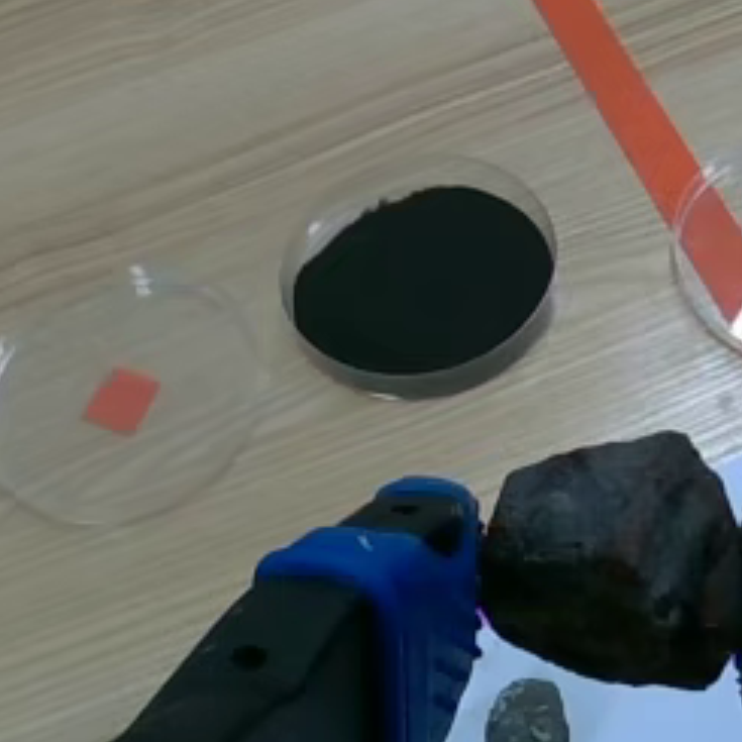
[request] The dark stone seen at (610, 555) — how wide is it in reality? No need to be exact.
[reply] A grasp on the dark stone seen at (610, 555) requires a jaw opening of about 3 cm.
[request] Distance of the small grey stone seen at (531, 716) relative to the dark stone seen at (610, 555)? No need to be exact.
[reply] Straight-line distance, the dark stone seen at (610, 555) to the small grey stone seen at (531, 716): 16 cm.
